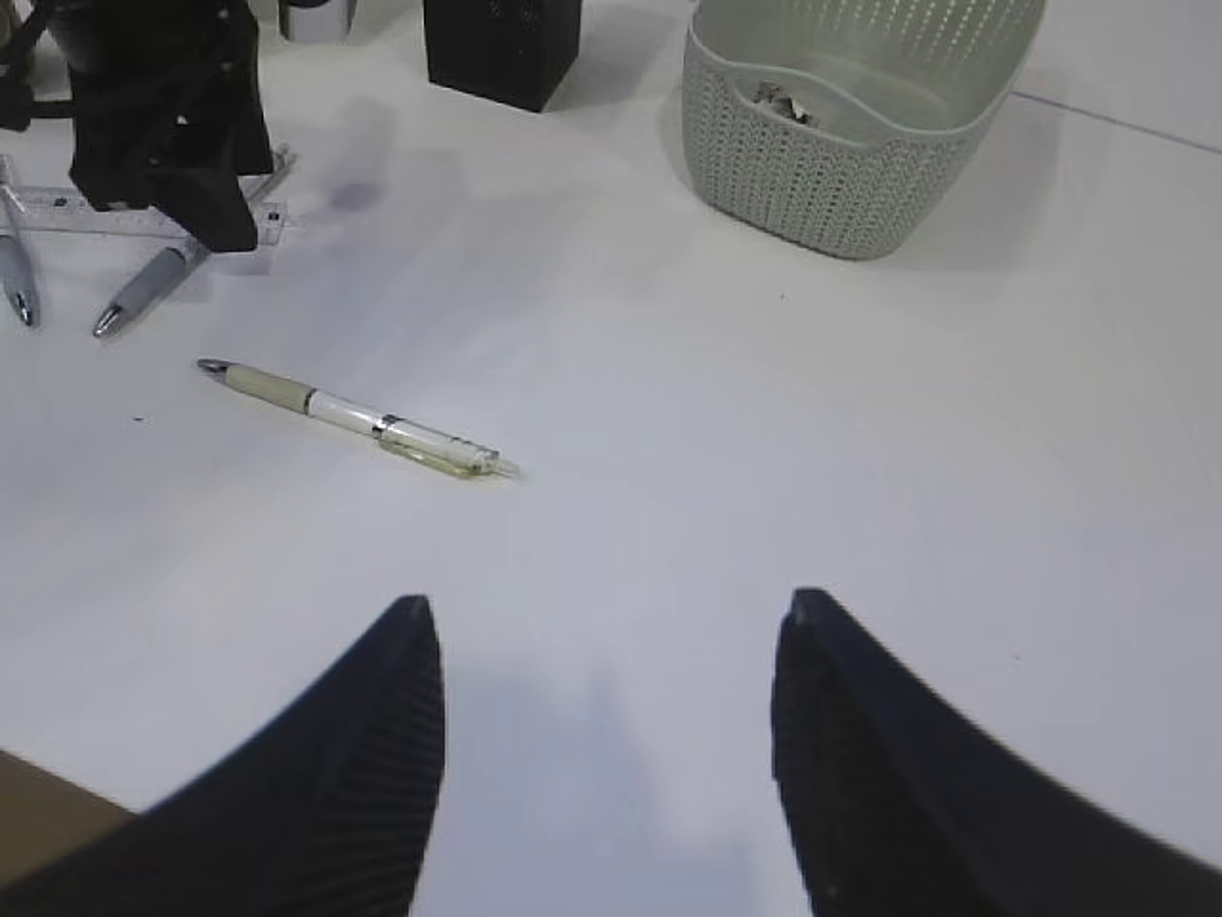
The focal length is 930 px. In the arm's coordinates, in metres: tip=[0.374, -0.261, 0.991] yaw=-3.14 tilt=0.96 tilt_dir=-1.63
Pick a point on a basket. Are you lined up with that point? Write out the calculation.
Basket: pixel (837, 113)
Going straight down, the gripper lands at: (539, 842)
Gap right in the image ~ 0.130 m
Gap up in the image ~ 0.305 m
Image right, in the arm's axes = (cos(yaw), sin(yaw)) = (cos(-3.14), sin(-3.14)) = (-1.000, -0.002)
Image up, in the arm's axes = (-sin(yaw), cos(yaw)) = (0.002, -1.000)
Move = gap right * image right + gap up * image up = 0.130 * (-1.000, -0.002) + 0.305 * (0.002, -1.000) = (-0.129, -0.305) m
Goal = tip + move = (0.374, -0.261) + (-0.129, -0.305) = (0.245, -0.566) m
Distance to move = sqrt((-0.129)**2 + (-0.305)**2) = 0.331 m
Lined up (within 0.02 m)? 0.331 >= 0.02, so no
